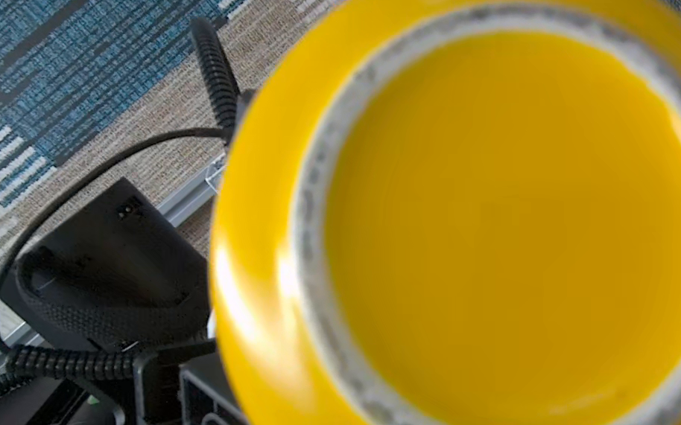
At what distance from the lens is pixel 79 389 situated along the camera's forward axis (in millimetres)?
298

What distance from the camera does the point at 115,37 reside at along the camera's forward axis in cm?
65.8

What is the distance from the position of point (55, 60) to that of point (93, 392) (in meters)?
0.50

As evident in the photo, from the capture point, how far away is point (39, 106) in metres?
0.67

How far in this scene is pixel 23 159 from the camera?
67.3 cm

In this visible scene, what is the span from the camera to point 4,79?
655 millimetres

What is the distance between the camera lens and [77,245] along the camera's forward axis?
0.23 meters

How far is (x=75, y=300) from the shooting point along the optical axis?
0.774 ft

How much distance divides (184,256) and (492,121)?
0.729 ft

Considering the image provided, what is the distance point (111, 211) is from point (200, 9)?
47.4cm

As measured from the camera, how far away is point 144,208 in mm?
258

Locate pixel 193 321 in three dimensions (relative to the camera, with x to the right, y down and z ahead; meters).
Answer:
(-0.063, 0.048, 0.249)

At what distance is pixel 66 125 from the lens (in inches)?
26.40

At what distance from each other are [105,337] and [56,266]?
0.03 m

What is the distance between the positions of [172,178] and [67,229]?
1.513ft

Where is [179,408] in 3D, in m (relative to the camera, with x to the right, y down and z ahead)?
(-0.050, 0.061, 0.177)

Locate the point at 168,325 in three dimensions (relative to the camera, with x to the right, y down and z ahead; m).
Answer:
(-0.072, 0.048, 0.243)
